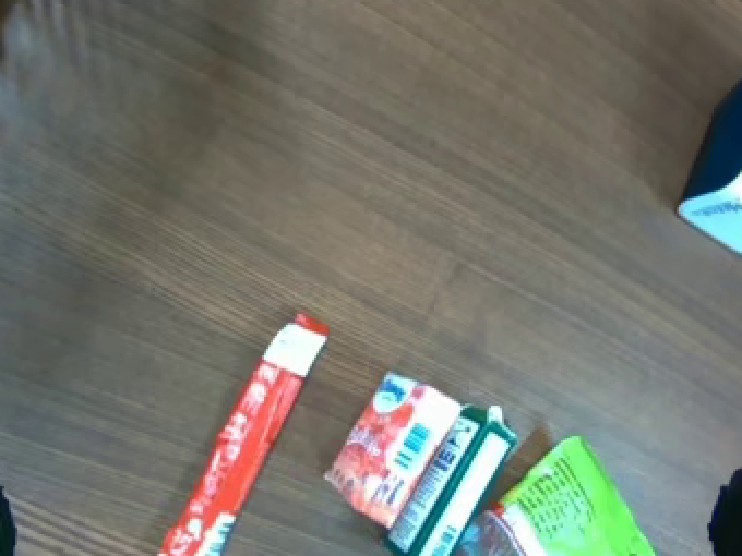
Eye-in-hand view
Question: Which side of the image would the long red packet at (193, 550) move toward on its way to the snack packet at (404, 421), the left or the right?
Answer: Right

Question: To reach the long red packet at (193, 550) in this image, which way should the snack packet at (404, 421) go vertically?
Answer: Down

